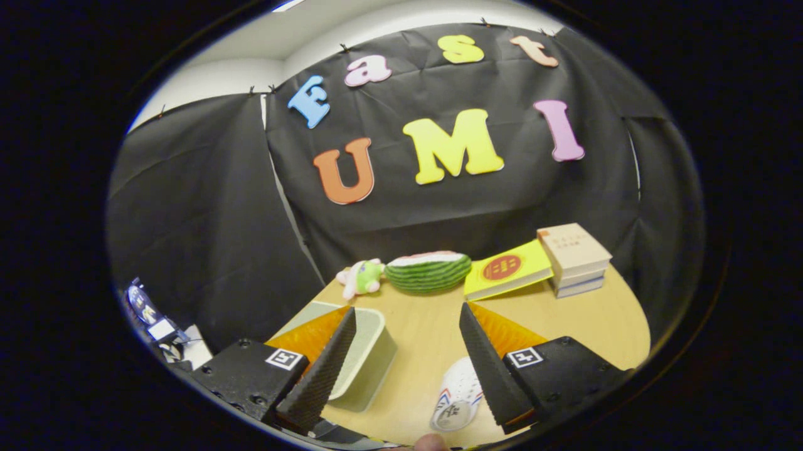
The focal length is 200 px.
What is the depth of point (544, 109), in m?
0.497
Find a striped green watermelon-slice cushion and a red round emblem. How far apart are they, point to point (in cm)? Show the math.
Striped green watermelon-slice cushion: pixel (428, 270), depth ≈ 59.6 cm
Red round emblem: pixel (504, 270), depth ≈ 54.9 cm
Offset in the image plane ≈ 23.1 cm
Depth offset = 59.6 - 54.9 = 4.7 cm
Distance = √(offset in the image plane² + depth offset²) = √(23.1² + 4.7²) = 23.6 cm
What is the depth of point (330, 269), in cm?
108.0
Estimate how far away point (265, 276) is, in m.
0.849
